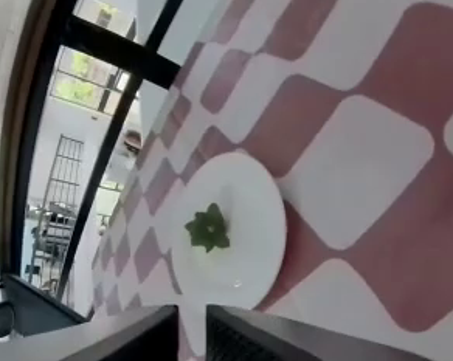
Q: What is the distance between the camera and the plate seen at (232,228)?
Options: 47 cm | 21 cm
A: 21 cm
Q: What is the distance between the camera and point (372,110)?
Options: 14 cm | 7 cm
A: 14 cm
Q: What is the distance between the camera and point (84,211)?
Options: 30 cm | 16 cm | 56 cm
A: 56 cm
